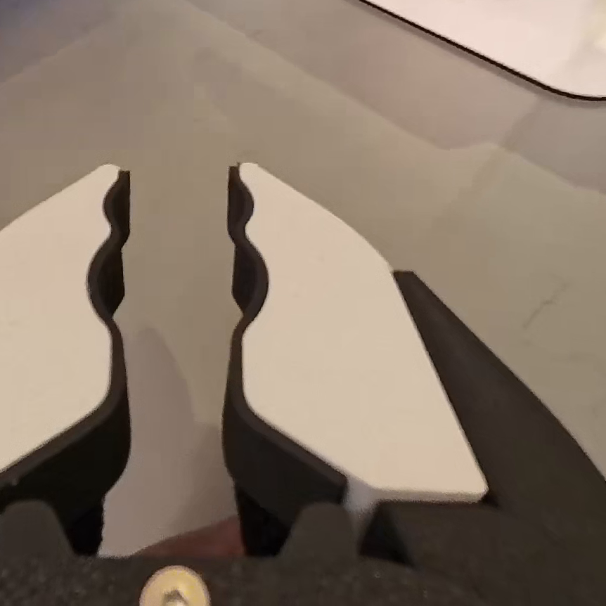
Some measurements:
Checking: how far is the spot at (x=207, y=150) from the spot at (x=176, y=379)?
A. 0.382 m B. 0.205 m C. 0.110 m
C
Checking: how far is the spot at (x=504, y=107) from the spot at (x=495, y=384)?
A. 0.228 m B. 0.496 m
A
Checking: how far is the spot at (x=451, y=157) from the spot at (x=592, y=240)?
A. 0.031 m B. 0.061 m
B
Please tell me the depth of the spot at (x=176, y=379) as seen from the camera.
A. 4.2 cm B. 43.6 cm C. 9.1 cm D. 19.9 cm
D
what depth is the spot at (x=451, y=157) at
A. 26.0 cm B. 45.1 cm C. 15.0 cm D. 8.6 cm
A
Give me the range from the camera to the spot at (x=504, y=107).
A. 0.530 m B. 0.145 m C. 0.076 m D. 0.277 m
D
